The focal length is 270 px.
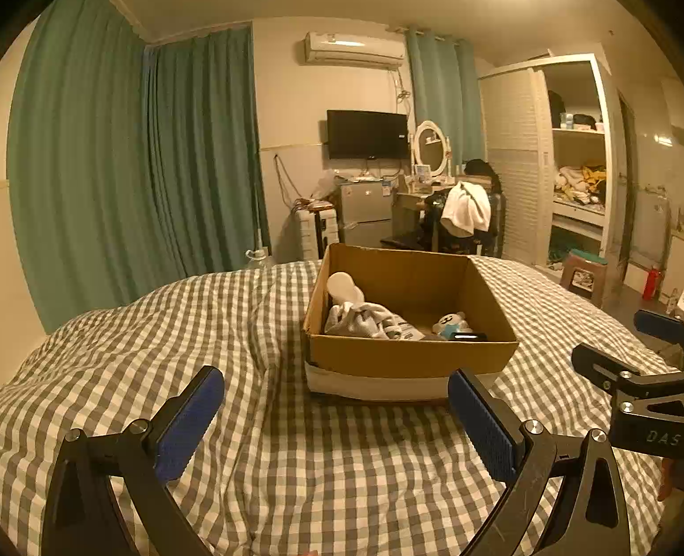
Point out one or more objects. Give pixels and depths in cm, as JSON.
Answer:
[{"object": "cardboard box", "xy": [413, 358], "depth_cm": 23.4}]

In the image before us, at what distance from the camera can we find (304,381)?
31.5cm

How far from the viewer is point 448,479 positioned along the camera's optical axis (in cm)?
18.9

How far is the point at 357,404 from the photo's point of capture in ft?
0.931

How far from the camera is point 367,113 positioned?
2036 millimetres

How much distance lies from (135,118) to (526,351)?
2486mm

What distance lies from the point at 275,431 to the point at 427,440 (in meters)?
0.159

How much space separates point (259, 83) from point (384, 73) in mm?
1142

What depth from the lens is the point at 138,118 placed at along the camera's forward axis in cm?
141.9

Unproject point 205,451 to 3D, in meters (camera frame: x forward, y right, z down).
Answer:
(0.184, -0.122, 0.153)

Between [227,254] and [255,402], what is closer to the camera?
[255,402]

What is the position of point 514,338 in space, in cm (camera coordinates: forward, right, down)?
(24.1, 18.2, 6.1)

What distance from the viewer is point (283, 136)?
2009 millimetres

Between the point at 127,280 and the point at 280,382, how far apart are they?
1560 mm

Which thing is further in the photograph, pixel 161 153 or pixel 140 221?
pixel 161 153

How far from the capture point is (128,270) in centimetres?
129.3

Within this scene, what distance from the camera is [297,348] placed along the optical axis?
360mm

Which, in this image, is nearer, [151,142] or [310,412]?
[310,412]
